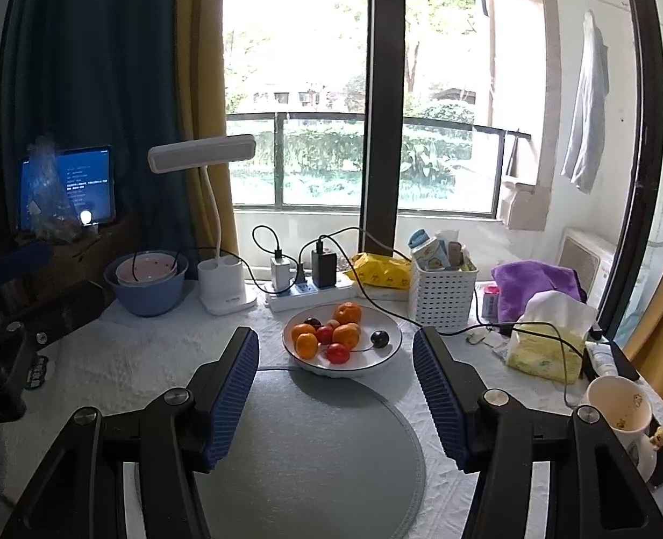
Q1. Less than 30 centimetres from the camera: is that where the power strip seen at (310,295) is? (Y/N)
A1. N

Q2. Could you estimate how far the tissue pack seen at (546,345) is from the camera? Roughly is fine. Spell it out.
A2. forty centimetres

Q3. How far from the camera would you say the desk lamp seen at (202,151) is? Roughly is fine. Spell it out.
A3. forty-two centimetres

Q4. Would you say the round grey mat seen at (307,474) or the white basket seen at (441,295) is farther from the camera?
A4. the white basket

Q5. Could you work out the distance between the tissue pack seen at (546,345) and the white textured tablecloth seen at (135,355)? Roughly is fine. Spell it out.
A5. sixty-two centimetres

Q6. Give me the direct distance from the round grey mat seen at (307,474) to the blue bowl seen at (145,291). Roughly is fine. Spell it out.
A6. thirty-nine centimetres

